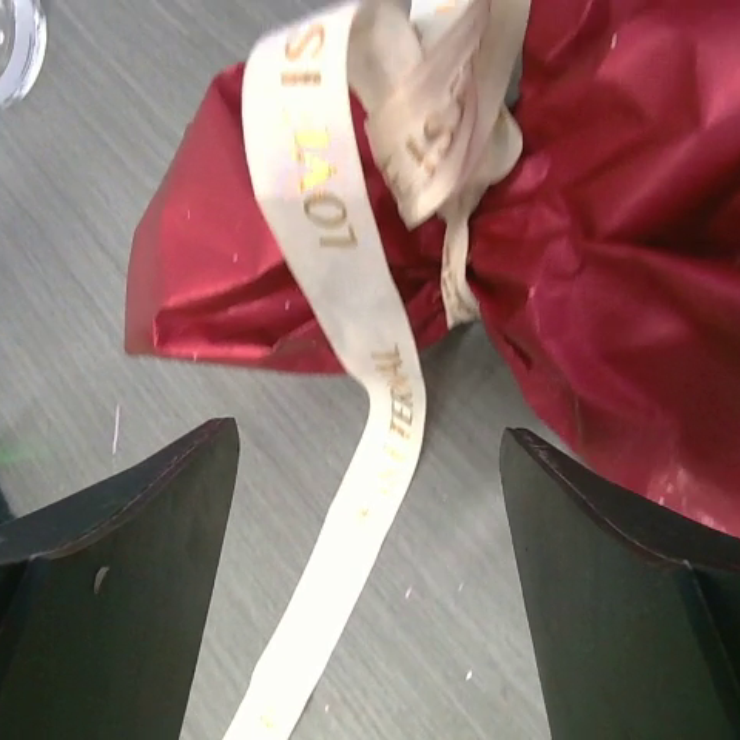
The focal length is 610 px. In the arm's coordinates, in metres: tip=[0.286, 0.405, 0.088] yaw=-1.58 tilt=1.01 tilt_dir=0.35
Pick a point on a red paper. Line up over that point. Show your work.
Red paper: at (668, 276)
Going straight down, the gripper lands at: (465, 428)
Offset right in the picture ≈ 0.068 m
Offset up in the picture ≈ 0.036 m
Picture right, in the arm's axes = (cos(yaw), sin(yaw)) = (cos(-1.58), sin(-1.58)) = (-0.009, -1.000)
Picture up, in the arm's axes = (-sin(yaw), cos(yaw)) = (1.000, -0.009)
Move = offset right · picture right + offset up · picture up = 0.068 · (-0.009, -1.000) + 0.036 · (1.000, -0.009) = (0.035, -0.068) m
New position = tip + move = (0.286, 0.405) + (0.035, -0.068) = (0.321, 0.337) m
Distance to move = √(0.035² + (-0.068)²) = 0.076 m
Lined up already (within 0.02 m)? 0.076 ≥ 0.02, so no
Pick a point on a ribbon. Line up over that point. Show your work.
Ribbon: at (430, 91)
Going straight down, the gripper lands at: (465, 428)
Offset right in the picture ≈ 0.023 m, after correcting for the viewing angle (in raw pixels, the point is left of the landing spot)
Offset up in the picture ≈ 0.077 m
Picture right, in the arm's axes = (cos(yaw), sin(yaw)) = (cos(-1.58), sin(-1.58)) = (-0.009, -1.000)
Picture up, in the arm's axes = (-sin(yaw), cos(yaw)) = (1.000, -0.009)
Move = offset right · picture right + offset up · picture up = 0.023 · (-0.009, -1.000) + 0.077 · (1.000, -0.009) = (0.077, -0.024) m
New position = tip + move = (0.286, 0.405) + (0.077, -0.024) = (0.363, 0.381) m
Distance to move = √(0.077² + (-0.024)²) = 0.081 m
Lined up already (within 0.02 m)? 0.081 ≥ 0.02, so no
